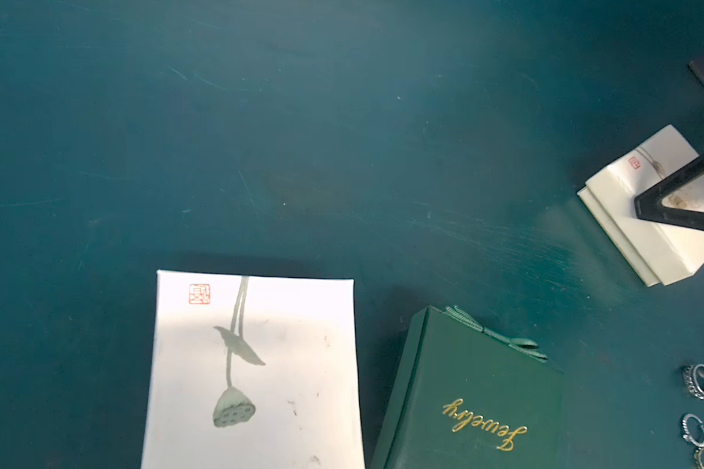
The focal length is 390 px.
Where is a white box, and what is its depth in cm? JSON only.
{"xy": [254, 425], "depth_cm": 15.3}
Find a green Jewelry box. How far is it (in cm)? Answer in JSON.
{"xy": [464, 457], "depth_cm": 17.3}
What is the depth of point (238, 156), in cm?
23.1
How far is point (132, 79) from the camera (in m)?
0.230
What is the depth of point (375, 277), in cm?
22.8
